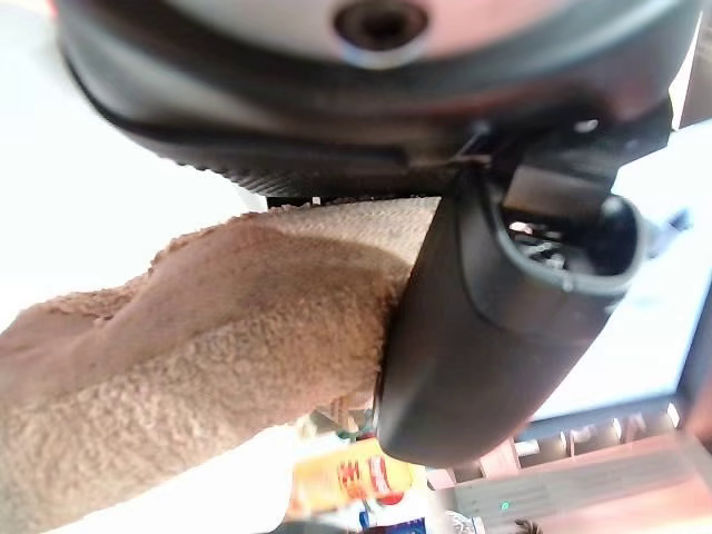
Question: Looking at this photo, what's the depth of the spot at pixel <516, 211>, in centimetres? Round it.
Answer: 6 cm

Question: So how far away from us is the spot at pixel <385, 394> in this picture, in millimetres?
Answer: 84 mm

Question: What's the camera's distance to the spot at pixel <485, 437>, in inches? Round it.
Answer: 3 in

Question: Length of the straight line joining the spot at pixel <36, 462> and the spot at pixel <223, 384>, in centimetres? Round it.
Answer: 4 cm

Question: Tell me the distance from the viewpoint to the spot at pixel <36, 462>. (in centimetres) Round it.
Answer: 7 cm

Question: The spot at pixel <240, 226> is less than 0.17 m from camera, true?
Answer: yes

